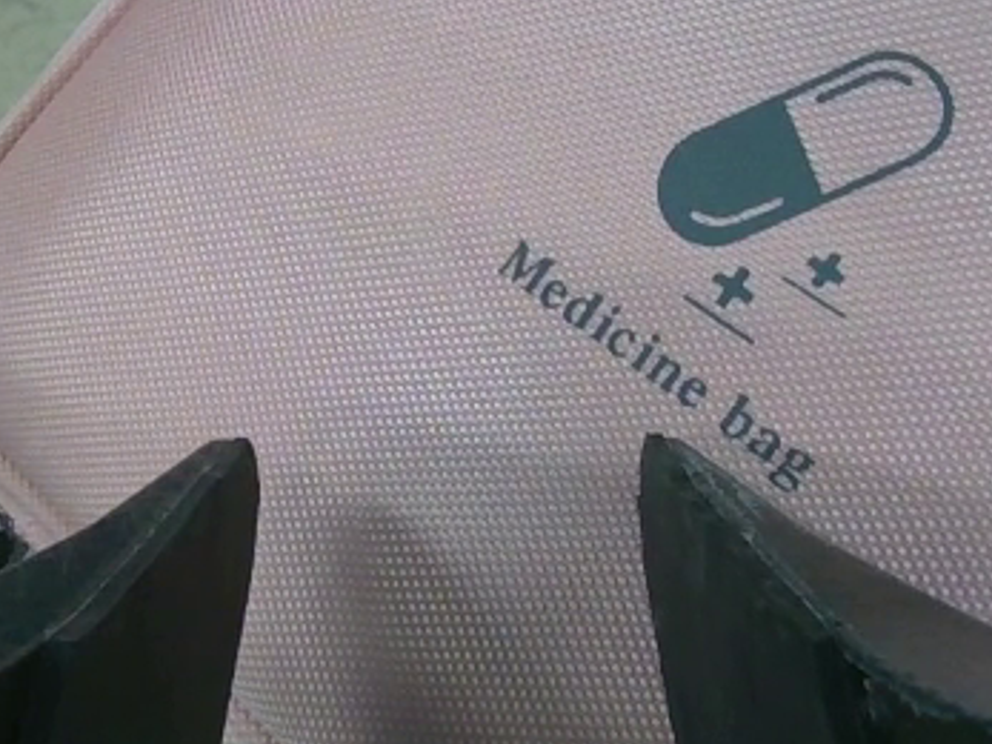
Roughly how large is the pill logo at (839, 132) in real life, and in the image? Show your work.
True span ≈ 3.9 cm
Endpoints: (660, 209), (946, 87)
Span in pixels = sqrt((946 - 660)^2 + (209 - 87)^2) = 311 px
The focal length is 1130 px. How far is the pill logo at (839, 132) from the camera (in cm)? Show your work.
Distance from the camera = focal length * true span / span in pixels = 1130 * 3.9 / 311 = 14.2 cm
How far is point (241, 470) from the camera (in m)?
0.140
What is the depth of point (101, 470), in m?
0.178
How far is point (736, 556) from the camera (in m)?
0.101
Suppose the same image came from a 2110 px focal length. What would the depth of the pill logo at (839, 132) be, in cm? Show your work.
Distance from the camera = focal length * true span / span in pixels = 2110 * 3.9 / 311 = 26.5 cm
